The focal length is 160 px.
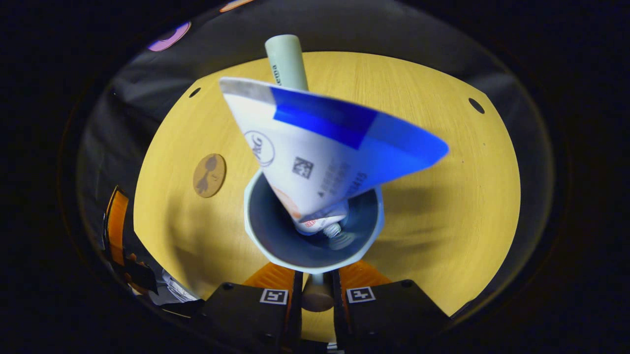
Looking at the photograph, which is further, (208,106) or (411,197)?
(208,106)

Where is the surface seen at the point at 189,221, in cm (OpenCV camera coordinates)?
(-21.0, 7.8, 19.2)

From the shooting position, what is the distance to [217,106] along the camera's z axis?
0.839 feet

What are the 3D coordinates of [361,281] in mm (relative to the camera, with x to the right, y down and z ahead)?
(28, 70, 75)

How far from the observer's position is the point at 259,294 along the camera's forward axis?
0.061 meters

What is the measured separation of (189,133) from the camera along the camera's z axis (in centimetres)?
24.9

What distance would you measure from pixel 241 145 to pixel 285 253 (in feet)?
0.634

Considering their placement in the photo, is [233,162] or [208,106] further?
[208,106]

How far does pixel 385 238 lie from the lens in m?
0.151

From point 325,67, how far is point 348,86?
0.096 meters

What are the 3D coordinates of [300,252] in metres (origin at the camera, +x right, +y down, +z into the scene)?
(-0.009, 0.050, 0.088)

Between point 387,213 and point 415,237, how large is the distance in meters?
0.052

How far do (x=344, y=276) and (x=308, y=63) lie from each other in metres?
0.402

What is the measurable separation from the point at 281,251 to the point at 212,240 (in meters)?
0.174

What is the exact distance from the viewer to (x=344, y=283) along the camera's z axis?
0.075 meters

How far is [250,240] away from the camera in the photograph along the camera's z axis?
17.2 cm

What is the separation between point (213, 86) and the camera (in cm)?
29.7

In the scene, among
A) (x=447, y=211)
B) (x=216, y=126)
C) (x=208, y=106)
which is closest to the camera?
(x=447, y=211)

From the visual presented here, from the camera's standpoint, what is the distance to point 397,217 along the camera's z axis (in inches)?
6.04

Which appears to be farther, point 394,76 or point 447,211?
point 394,76

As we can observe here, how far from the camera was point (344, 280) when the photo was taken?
7.9 centimetres

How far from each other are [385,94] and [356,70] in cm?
9.5

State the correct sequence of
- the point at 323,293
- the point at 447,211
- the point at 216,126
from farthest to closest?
the point at 216,126
the point at 447,211
the point at 323,293
